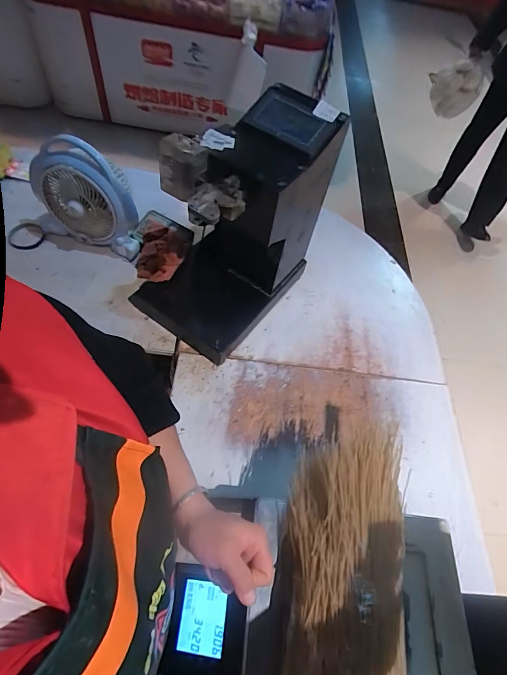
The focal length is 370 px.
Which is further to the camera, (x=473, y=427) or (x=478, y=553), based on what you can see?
(x=473, y=427)

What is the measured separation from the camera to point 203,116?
2.506m

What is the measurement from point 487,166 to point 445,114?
0.481 meters

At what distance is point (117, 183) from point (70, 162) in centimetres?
10.1

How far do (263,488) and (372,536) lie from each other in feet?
0.889

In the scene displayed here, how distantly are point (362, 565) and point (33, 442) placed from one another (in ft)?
1.275

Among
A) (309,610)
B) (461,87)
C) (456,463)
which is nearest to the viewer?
(309,610)

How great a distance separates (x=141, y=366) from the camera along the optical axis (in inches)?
18.84

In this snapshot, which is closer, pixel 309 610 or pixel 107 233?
pixel 309 610

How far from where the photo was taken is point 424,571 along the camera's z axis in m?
0.510

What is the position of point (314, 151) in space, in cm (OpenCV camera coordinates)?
(10.2, -30.9, 60.7)

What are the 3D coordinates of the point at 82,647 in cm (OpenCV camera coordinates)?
(-10.8, 19.6, 23.2)

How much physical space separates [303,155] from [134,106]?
2.376 metres

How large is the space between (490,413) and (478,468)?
0.327 meters

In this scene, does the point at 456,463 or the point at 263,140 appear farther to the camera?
the point at 456,463

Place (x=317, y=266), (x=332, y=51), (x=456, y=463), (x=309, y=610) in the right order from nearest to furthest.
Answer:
(x=309, y=610), (x=456, y=463), (x=317, y=266), (x=332, y=51)

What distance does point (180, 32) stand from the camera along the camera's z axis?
6.487 ft

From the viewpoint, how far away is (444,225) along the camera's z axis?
2.398 m

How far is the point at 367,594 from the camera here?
41.2cm

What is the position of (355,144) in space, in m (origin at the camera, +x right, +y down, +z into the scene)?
(0.640, -1.219, 2.311)

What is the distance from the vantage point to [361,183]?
2.406m

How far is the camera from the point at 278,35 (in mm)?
2126

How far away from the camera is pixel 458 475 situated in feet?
2.415
